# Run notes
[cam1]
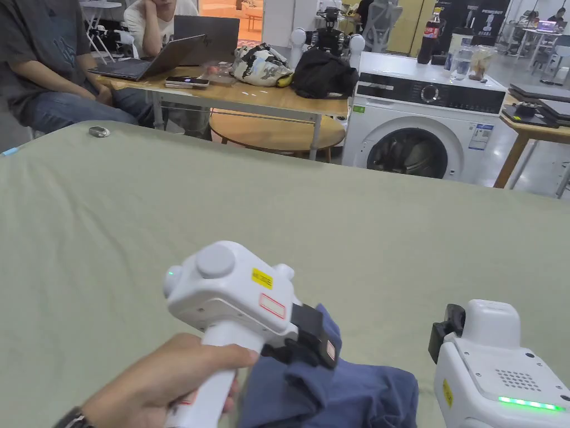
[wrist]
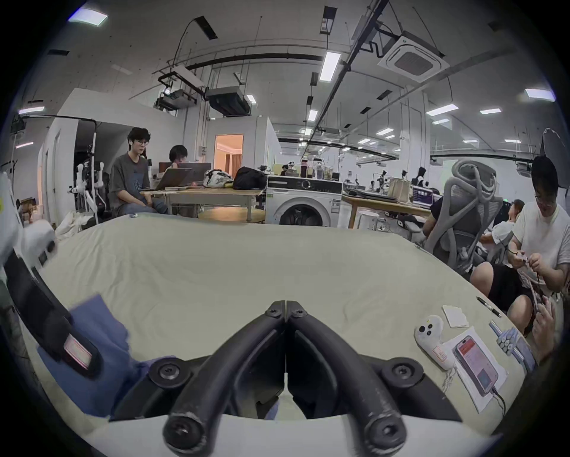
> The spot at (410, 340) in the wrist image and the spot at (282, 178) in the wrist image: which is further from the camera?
spot at (282, 178) in the wrist image
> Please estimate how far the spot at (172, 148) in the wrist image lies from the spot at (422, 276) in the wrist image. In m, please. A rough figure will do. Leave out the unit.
2.2
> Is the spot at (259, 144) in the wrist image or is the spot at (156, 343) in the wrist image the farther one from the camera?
spot at (259, 144) in the wrist image
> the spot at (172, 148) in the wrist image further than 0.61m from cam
Yes.
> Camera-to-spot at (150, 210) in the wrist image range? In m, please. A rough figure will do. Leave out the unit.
1.2
